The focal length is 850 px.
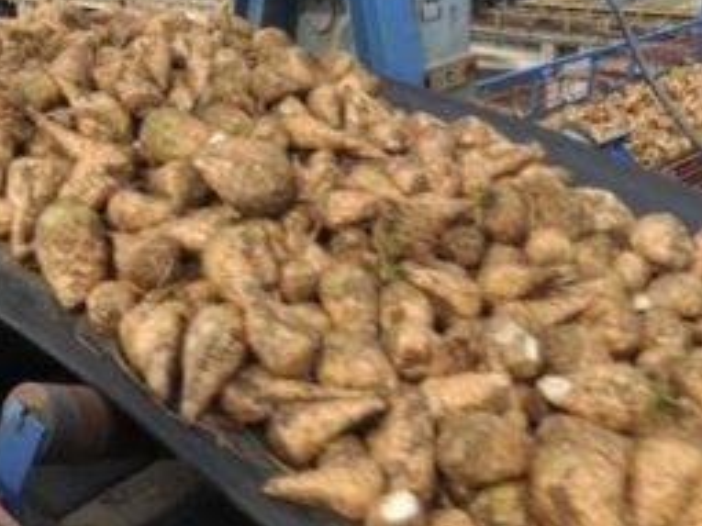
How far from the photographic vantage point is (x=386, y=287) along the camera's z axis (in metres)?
1.93

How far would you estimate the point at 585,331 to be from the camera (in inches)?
73.1

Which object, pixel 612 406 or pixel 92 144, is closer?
pixel 612 406

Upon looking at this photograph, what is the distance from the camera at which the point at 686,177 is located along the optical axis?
16.3ft

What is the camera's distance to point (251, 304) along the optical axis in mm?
1788

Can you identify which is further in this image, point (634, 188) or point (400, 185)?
point (634, 188)

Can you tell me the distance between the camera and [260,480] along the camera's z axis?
63.3 inches

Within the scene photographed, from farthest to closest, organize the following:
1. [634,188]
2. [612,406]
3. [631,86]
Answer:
[631,86] > [634,188] > [612,406]

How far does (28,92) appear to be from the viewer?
2.48 m

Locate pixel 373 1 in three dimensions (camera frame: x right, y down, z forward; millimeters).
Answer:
(71, -989, 3202)

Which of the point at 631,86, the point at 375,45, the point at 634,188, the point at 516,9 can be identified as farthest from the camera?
the point at 516,9

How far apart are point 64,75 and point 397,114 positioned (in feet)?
3.35

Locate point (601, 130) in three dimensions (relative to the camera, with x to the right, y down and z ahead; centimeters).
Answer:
(159, -86, 562)

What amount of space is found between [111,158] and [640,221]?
1.39 meters

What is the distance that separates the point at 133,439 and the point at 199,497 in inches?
8.2

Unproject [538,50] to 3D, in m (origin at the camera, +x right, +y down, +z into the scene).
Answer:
(2.52, -2.93, 11.86)

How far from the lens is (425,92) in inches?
124

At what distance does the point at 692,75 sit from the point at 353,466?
669 centimetres

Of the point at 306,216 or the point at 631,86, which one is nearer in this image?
the point at 306,216

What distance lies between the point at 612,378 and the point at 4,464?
4.03 ft

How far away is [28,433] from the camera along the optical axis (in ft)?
5.53

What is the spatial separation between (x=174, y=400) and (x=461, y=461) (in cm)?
59

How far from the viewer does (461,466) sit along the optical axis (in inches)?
60.5
